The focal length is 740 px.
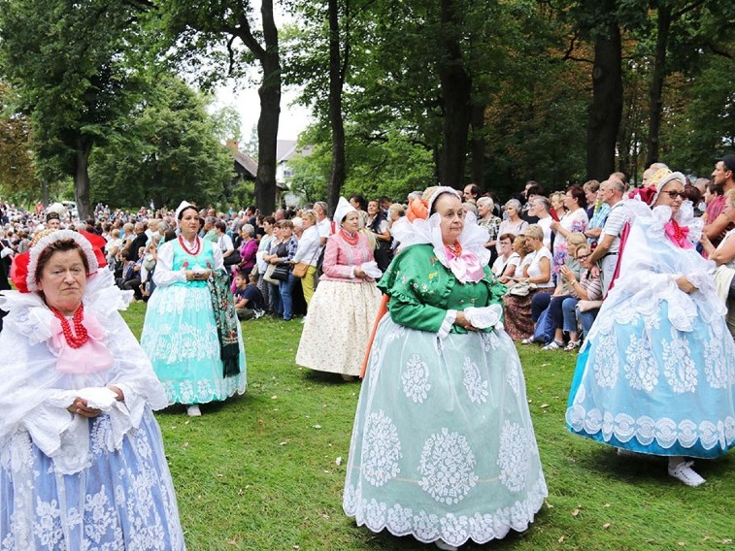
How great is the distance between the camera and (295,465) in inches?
239

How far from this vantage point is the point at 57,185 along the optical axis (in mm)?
66499

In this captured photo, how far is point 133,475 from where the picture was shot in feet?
11.3

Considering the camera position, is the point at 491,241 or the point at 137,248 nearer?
the point at 491,241

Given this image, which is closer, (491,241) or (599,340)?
(599,340)

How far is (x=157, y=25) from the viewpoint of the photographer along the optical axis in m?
18.3

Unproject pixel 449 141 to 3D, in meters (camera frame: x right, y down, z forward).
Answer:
(2.07, -3.41, 18.84)

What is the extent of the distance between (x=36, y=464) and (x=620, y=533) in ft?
11.3

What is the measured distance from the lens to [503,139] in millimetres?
27274

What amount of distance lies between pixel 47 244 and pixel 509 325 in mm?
8288

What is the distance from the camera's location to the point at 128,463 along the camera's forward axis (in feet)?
11.3

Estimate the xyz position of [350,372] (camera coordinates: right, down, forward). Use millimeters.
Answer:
(-198, 1163, 8964)

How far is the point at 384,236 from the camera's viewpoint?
13.0 m

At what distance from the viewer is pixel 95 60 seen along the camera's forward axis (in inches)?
846

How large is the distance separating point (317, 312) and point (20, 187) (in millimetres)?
38989

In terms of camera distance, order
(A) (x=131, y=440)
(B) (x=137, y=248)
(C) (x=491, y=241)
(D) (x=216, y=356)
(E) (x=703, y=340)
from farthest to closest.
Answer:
(B) (x=137, y=248) → (C) (x=491, y=241) → (D) (x=216, y=356) → (E) (x=703, y=340) → (A) (x=131, y=440)

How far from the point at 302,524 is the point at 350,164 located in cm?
2681

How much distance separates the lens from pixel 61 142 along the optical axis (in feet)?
104

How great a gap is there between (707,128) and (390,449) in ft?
57.2

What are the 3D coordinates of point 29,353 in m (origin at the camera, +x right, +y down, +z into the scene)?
(-1.57, 0.36, 3.47)

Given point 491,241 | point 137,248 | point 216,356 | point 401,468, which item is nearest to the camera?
point 401,468

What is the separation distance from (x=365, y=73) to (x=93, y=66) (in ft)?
27.0
